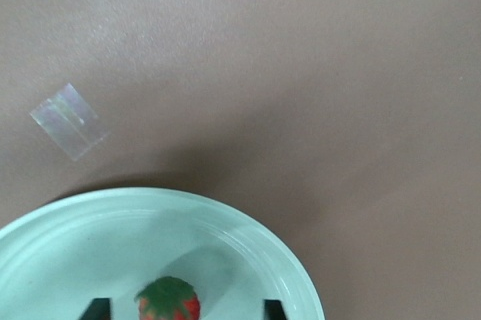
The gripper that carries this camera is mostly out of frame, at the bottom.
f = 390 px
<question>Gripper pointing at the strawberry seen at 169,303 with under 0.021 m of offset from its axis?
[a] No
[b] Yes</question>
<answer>[b] Yes</answer>
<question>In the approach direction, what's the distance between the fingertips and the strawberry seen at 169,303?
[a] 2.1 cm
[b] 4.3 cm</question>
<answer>[a] 2.1 cm</answer>
